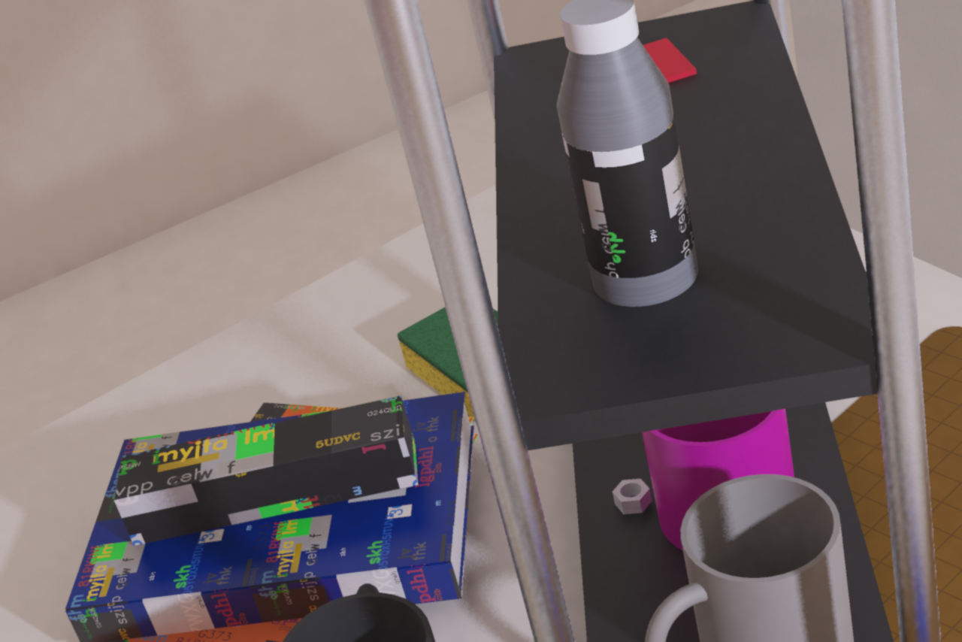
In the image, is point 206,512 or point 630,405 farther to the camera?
point 206,512

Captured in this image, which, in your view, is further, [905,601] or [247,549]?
[247,549]

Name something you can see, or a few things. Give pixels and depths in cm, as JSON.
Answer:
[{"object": "bottle", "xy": [624, 158], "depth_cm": 67.6}]

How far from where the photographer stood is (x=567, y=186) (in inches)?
32.09

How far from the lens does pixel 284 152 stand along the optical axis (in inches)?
128.35

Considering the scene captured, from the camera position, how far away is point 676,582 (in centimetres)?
92.6

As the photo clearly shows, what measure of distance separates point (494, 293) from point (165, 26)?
196.4 centimetres

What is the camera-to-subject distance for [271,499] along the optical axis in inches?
39.15

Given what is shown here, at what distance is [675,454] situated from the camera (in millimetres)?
900

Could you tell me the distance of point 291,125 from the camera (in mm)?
3242

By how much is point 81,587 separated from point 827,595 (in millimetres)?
447

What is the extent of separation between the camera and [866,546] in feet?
3.012

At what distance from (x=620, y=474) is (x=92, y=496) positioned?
1.220 feet

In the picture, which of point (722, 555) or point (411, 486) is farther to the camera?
point (411, 486)

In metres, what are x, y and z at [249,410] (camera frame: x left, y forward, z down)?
(0.165, 1.177, 0.064)

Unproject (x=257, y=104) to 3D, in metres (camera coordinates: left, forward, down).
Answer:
(0.431, 3.189, -0.418)

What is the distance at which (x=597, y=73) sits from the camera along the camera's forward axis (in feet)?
2.177

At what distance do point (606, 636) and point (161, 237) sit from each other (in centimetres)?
240.7
